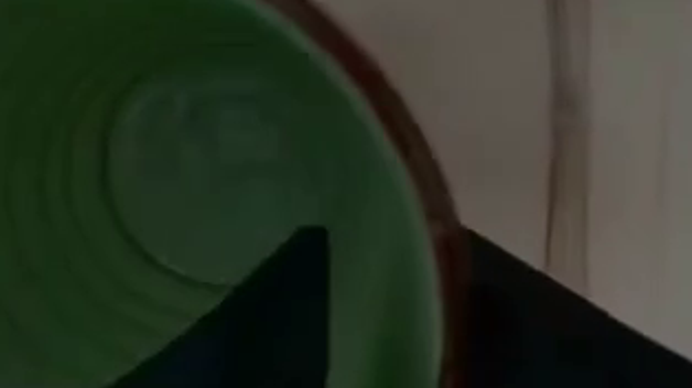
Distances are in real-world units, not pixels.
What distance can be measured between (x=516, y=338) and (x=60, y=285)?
0.090m

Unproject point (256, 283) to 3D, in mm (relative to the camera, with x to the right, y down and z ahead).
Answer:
(-10, 10, 84)

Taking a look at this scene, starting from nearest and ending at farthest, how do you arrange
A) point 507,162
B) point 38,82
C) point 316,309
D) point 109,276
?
point 316,309 → point 38,82 → point 109,276 → point 507,162

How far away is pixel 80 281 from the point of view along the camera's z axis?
13.8cm

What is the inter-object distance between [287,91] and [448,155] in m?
0.041

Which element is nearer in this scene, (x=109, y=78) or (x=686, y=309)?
(x=109, y=78)

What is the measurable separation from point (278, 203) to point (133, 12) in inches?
2.39

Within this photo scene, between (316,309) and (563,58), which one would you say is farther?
(563,58)

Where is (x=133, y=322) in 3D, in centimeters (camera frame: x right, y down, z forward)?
(-4.2, 2.5, 14.2)

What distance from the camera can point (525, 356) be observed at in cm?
7.5

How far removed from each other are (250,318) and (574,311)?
0.034 m

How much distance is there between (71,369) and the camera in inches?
4.87

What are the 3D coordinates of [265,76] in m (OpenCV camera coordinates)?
(-0.017, -0.026, 0.153)

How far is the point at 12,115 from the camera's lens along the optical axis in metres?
0.119

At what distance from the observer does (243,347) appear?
0.224 ft

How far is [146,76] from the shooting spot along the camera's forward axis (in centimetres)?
14.3

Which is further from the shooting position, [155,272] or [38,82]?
[155,272]

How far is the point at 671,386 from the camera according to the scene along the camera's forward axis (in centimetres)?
6.2

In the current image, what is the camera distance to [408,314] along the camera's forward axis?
8.6cm

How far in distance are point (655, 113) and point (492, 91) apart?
3.7cm

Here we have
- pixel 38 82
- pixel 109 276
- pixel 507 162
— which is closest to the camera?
pixel 38 82

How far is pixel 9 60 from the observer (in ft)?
0.357

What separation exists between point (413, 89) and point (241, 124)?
0.134ft
